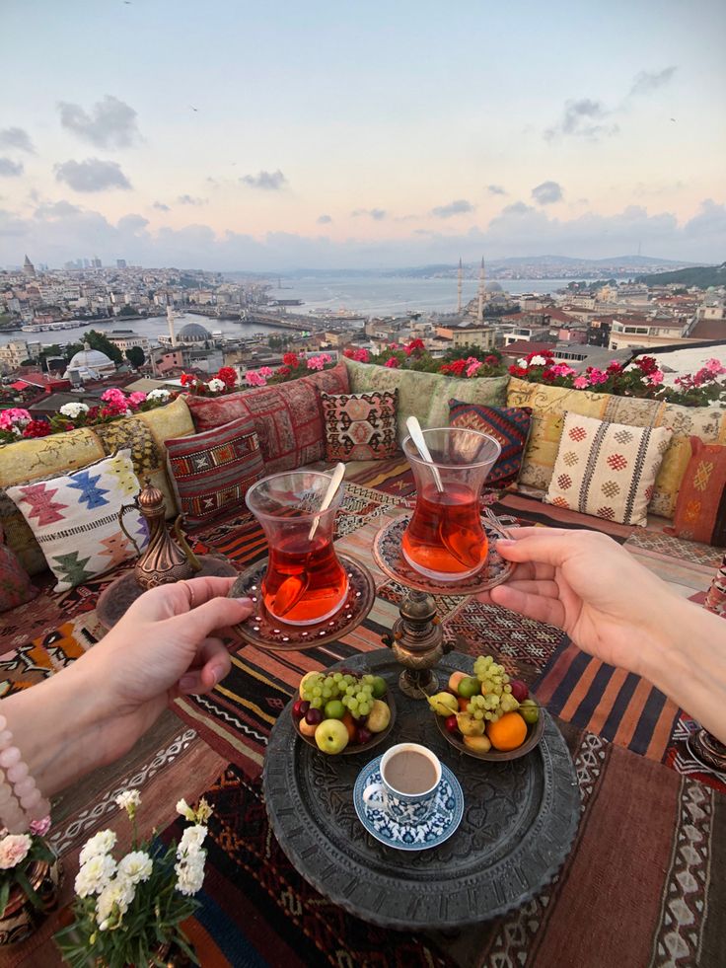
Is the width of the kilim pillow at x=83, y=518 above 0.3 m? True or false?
True.
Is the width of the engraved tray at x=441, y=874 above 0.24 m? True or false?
True.
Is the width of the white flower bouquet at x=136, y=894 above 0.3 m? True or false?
False.
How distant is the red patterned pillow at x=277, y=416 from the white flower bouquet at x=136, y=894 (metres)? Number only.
2.13
